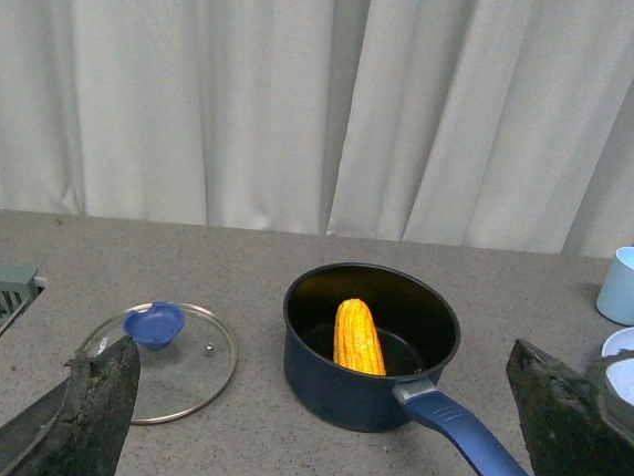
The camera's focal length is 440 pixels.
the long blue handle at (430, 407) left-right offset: Right 11 centimetres.
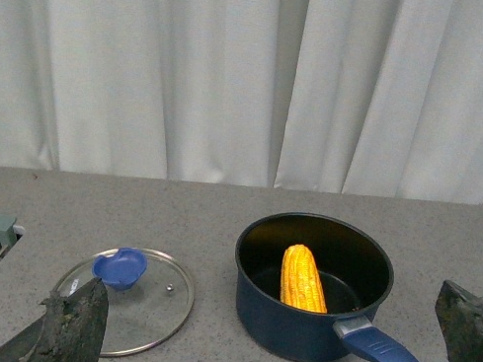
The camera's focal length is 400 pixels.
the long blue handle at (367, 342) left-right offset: Right 11 centimetres.
